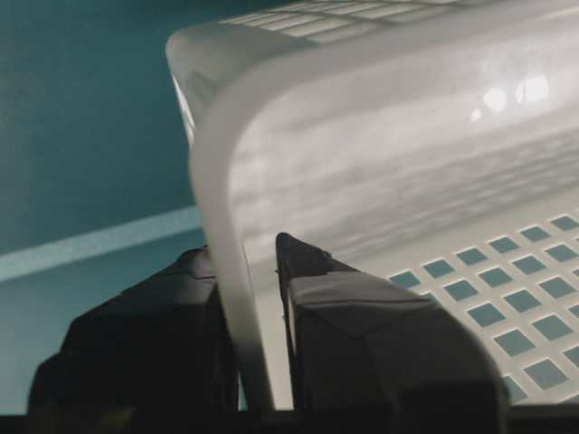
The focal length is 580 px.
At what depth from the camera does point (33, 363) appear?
0.989ft

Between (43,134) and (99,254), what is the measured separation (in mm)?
67

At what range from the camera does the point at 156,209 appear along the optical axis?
0.952ft

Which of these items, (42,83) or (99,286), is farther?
(99,286)

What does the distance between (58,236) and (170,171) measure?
0.062m

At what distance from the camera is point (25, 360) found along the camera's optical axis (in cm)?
30.0

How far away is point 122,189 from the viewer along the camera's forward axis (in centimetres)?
28.0

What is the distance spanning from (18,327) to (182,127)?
0.132m

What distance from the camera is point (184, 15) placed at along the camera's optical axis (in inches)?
10.13

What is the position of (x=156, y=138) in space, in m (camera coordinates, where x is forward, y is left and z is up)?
(0.275, 0.056, 0.034)

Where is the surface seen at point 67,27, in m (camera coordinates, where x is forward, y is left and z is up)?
(0.241, 0.087, 0.077)

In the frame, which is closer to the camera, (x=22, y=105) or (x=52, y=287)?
(x=22, y=105)

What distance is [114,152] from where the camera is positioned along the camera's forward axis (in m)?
0.271

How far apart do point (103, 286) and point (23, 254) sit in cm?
4.3

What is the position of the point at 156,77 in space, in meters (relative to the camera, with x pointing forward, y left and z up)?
(0.264, 0.054, 0.061)

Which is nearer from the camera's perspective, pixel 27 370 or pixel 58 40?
pixel 58 40

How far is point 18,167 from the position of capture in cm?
25.7

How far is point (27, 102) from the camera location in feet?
0.811

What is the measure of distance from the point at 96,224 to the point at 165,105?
0.223 feet

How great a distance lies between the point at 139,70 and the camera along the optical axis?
0.260 meters

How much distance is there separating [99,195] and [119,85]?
54 millimetres
